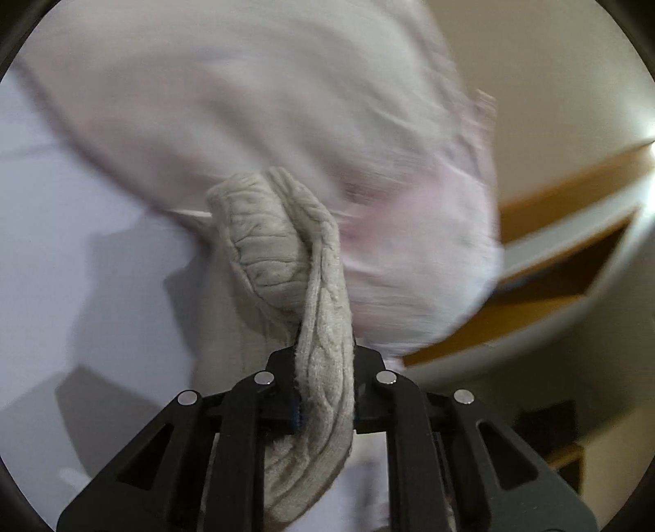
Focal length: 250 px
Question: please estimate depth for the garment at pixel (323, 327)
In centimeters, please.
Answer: Looks like 8.6 cm.

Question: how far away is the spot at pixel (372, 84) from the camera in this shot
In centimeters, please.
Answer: I'd say 18.6 cm.

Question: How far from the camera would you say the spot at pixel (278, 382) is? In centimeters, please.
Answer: 7.8 cm, roughly.

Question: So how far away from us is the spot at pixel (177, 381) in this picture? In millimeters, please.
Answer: 155 mm.

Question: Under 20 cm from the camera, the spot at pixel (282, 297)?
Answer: Yes.

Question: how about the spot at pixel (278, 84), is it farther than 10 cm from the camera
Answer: Yes.

